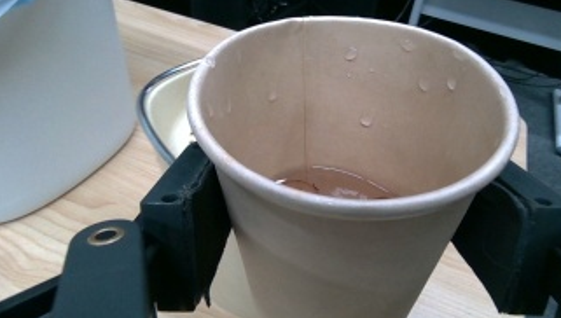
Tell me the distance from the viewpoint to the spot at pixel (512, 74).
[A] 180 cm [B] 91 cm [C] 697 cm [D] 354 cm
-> A
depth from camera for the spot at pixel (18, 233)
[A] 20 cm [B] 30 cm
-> B
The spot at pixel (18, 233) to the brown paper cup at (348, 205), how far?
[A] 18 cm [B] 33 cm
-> B
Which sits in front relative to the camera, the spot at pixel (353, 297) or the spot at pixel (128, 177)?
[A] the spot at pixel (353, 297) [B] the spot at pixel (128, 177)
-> A
